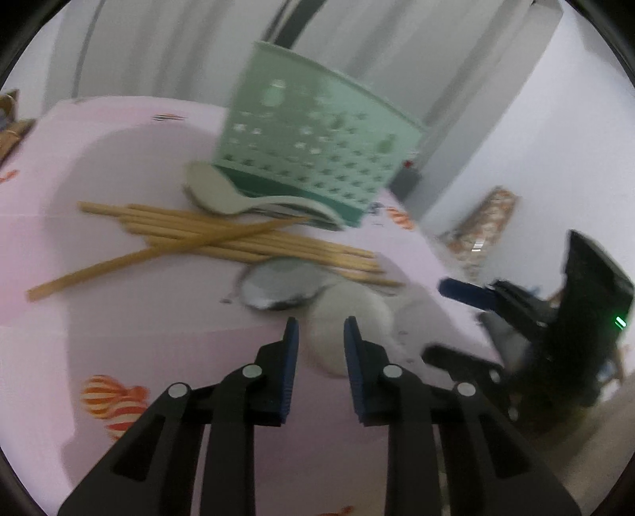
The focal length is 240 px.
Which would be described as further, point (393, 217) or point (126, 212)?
point (393, 217)

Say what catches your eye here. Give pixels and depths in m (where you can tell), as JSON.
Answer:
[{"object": "pale grey-white plastic rice paddle", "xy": [341, 337]}, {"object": "shiny metal spoon", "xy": [278, 285], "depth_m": 0.169}, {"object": "grey-beige plastic spoon", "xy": [222, 194], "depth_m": 0.192}, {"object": "pink balloon-print tablecloth", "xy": [119, 325], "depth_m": 0.095}, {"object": "mint-green star-punched plastic utensil basket", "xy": [317, 147], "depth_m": 0.200}]

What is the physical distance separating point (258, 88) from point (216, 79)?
3.006ft

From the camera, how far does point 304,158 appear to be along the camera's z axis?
0.21 metres

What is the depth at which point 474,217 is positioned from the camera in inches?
57.08

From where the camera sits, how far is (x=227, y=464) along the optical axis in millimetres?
42

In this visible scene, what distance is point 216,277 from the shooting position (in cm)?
14.9

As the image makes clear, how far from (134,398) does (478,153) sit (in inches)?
63.08

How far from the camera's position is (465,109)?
106.3cm

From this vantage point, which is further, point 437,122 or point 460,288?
point 437,122

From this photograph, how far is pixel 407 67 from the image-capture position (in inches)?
35.03

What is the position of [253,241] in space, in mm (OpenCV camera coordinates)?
(-50, -20, 187)

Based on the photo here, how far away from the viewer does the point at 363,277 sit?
0.744ft

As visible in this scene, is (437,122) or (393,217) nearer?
(393,217)

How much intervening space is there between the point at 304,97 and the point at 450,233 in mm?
1714

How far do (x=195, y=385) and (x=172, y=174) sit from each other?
19.0 cm

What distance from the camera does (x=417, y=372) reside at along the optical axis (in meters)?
0.18

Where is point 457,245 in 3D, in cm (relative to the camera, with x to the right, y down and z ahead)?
(95.0, -14.6, 145.8)
